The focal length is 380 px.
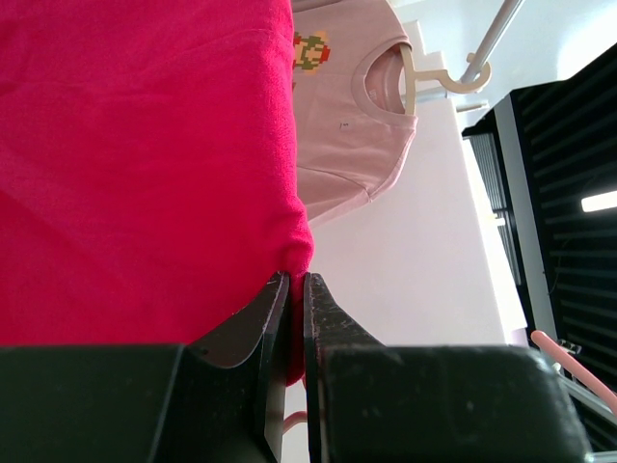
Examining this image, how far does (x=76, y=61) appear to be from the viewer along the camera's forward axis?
0.198 metres

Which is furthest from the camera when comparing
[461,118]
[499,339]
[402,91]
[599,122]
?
[599,122]

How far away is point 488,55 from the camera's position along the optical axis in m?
0.530

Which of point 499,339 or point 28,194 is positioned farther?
point 499,339

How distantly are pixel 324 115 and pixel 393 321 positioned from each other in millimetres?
439

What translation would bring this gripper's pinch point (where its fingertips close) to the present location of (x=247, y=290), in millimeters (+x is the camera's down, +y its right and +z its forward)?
(6, -21, 8)

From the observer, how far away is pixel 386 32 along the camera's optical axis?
631mm

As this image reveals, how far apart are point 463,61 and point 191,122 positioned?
1.132 meters

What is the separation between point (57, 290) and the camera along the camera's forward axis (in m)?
0.170

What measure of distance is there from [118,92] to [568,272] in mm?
3822

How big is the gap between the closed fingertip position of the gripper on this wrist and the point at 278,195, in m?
0.034

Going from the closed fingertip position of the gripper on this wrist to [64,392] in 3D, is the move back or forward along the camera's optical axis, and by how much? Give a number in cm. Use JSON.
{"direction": "back", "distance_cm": 11.8}

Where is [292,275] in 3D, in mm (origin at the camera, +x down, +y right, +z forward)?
(14, -7, 139)

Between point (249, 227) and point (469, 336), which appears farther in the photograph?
point (469, 336)

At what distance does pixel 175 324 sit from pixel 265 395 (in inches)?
4.07

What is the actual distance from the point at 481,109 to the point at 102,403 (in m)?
1.803

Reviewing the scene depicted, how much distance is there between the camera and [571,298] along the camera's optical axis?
323.2 cm

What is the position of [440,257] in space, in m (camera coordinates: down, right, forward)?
(0.041, 0.265, 0.773)

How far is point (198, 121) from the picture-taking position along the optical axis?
17.4 centimetres

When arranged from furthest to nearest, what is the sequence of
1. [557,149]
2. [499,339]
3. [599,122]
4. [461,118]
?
[557,149]
[599,122]
[461,118]
[499,339]

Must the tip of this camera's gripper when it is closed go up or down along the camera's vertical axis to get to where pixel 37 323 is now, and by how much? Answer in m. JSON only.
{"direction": "down", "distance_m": 0.023}

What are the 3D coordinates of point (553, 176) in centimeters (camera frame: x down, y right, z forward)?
(-51.9, 206.6, 318.1)

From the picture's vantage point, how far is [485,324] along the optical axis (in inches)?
29.87

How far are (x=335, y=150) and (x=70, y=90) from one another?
1.338ft

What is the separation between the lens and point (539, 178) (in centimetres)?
338.9

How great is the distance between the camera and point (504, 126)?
11.780 feet

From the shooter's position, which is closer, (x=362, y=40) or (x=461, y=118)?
(x=362, y=40)
